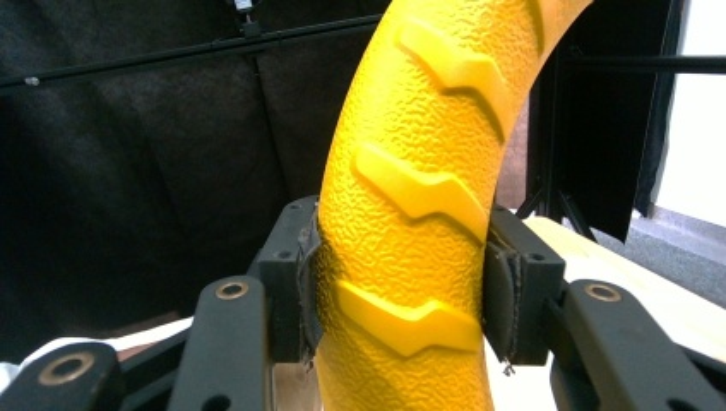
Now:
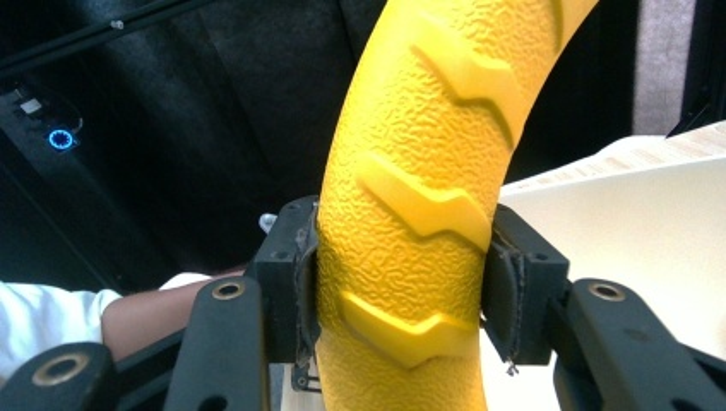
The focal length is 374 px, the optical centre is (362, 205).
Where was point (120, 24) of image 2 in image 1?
[35, 81]
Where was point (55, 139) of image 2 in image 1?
out of view
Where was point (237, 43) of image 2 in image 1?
[159, 109]
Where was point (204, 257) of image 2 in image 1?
[93, 319]
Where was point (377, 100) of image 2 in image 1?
moved
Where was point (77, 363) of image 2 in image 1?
on the gripper
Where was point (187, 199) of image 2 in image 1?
[83, 256]
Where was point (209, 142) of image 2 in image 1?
[118, 199]
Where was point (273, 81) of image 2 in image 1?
[192, 145]
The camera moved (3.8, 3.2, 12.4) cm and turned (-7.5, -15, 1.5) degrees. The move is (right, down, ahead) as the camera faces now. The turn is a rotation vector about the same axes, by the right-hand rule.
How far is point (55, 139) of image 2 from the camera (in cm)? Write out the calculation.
In image 1: out of view, so can't triangulate
Depth ≈ 109.1 cm
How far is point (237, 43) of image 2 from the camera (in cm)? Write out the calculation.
In image 1: (159, 109)
Lens distortion: small
Without the rotation = (159, 109) rotated by (7.5, 15, -1.5) degrees = (264, 71)
Disparity in y = 71 - 43 = 28 px
Pixels from centre = 71 - 205 = -134 px
Depth = (focal length × move down - pixels from centre × move ahead) / disparity = (374 × 3.2 - (-134) × 12.4) / 28 = (1196.8 - (-1661.6)) / 28 = 2858.4 / 28 = 102.1 cm
